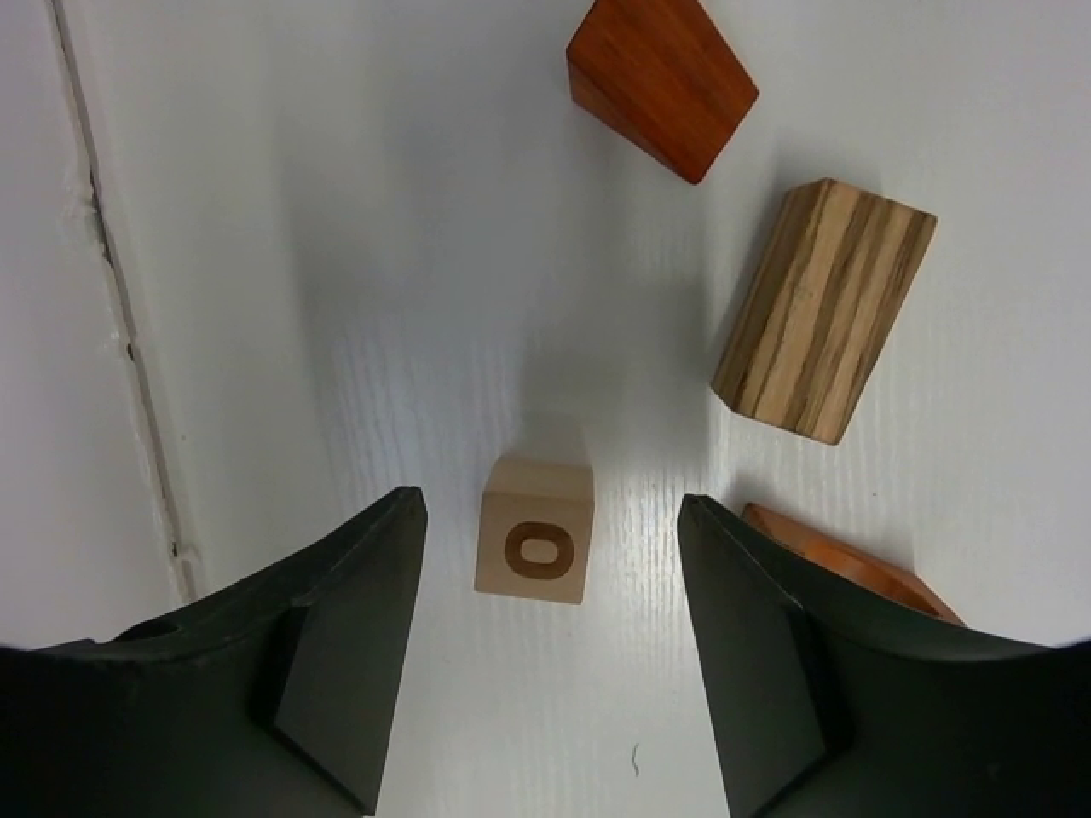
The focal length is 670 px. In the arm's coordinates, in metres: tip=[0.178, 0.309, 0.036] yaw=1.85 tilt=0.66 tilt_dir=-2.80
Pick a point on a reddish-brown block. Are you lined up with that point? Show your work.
Reddish-brown block: pixel (662, 75)
Going straight down, the gripper lands at: (553, 462)
Gap right in the image ≈ 0.026 m
Gap up in the image ≈ 0.099 m
Image right, in the arm's axes = (cos(yaw), sin(yaw)) = (cos(1.85), sin(1.85)) = (-0.276, 0.961)
Image up, in the arm's axes = (-sin(yaw), cos(yaw)) = (-0.961, -0.276)
Move = gap right · image right + gap up · image up = 0.026 · (-0.276, 0.961) + 0.099 · (-0.961, -0.276) = (-0.102, -0.002) m
New position = tip + move = (0.178, 0.309) + (-0.102, -0.002) = (0.076, 0.307) m
Length of the move = √((-0.102)² + (-0.002)²) = 0.102 m
Lined up (within 0.02 m)? 0.102 ≥ 0.02, so no
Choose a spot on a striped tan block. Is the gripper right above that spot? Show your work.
Striped tan block: pixel (822, 311)
Going straight down, the gripper lands at: (553, 462)
Gap right in the image ≈ 0.066 m
Gap up in the image ≈ 0.045 m
Image right, in the arm's axes = (cos(yaw), sin(yaw)) = (cos(1.85), sin(1.85)) = (-0.276, 0.961)
Image up, in the arm's axes = (-sin(yaw), cos(yaw)) = (-0.961, -0.276)
Move = gap right · image right + gap up · image up = 0.066 · (-0.276, 0.961) + 0.045 · (-0.961, -0.276) = (-0.061, 0.051) m
New position = tip + move = (0.178, 0.309) + (-0.061, 0.051) = (0.117, 0.360) m
Length of the move = √((-0.061)² + 0.051²) = 0.080 m
Lined up (within 0.02 m)? 0.080 ≥ 0.02, so no
